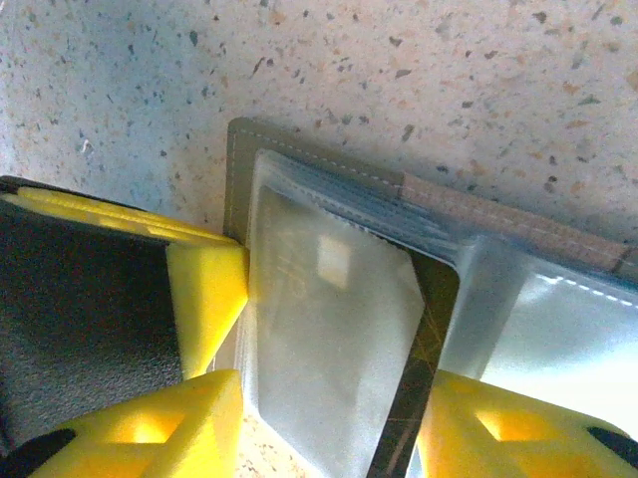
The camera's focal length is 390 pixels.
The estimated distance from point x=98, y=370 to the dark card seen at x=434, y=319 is 7.4 cm.
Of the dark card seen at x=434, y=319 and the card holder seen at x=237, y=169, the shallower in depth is the dark card.
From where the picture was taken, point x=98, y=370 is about 8.1 cm away.
